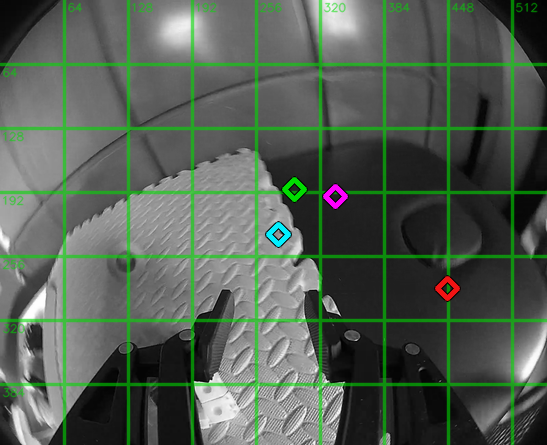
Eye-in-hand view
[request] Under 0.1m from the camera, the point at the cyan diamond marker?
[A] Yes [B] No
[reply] B
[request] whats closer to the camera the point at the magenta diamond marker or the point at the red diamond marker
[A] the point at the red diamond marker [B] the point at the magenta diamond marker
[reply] A
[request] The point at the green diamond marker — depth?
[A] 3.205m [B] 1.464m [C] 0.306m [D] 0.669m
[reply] C
